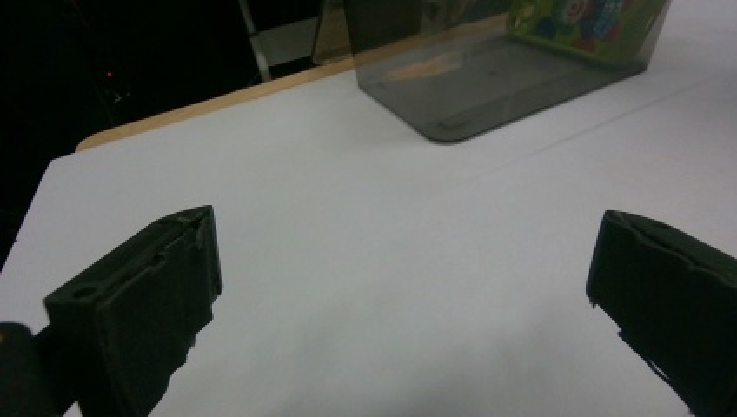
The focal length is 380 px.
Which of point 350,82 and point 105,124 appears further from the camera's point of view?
point 105,124

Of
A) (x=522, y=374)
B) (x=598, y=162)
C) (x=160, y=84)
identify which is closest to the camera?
(x=522, y=374)

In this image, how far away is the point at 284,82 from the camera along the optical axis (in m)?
0.44

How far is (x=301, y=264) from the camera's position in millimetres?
209

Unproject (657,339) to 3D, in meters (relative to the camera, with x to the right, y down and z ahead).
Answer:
(0.056, 0.026, 0.073)

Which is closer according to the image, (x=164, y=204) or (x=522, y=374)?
(x=522, y=374)

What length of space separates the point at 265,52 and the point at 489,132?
1.51 metres

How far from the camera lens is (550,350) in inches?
6.04

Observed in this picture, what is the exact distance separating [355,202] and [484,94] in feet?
0.39

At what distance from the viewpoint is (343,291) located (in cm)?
19.1

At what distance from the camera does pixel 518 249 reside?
0.20 m

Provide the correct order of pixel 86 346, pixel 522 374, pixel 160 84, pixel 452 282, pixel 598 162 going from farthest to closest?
pixel 160 84
pixel 598 162
pixel 452 282
pixel 522 374
pixel 86 346

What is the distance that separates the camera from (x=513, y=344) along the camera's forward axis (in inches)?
6.19

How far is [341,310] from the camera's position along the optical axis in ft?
0.60

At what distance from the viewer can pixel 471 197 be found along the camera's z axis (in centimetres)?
23.2

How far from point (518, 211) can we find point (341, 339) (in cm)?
12.4

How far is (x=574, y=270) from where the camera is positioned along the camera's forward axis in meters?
0.18

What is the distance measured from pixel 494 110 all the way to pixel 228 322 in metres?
0.23

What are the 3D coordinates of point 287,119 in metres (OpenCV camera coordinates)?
(-0.076, -0.085, 0.355)

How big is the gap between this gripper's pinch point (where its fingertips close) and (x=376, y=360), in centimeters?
7.4

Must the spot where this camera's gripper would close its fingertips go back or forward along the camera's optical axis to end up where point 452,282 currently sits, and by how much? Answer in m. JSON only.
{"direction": "forward", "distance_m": 0.072}

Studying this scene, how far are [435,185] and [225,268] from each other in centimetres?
13.9

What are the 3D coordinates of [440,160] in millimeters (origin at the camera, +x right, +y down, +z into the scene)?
(51, -34, 267)

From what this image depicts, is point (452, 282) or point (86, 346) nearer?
point (86, 346)

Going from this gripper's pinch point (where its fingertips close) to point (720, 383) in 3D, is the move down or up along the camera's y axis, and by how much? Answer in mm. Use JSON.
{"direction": "down", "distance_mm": 21}

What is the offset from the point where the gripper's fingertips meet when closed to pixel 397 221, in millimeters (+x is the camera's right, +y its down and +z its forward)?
(7, 0, 112)

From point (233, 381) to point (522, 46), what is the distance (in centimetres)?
26.4
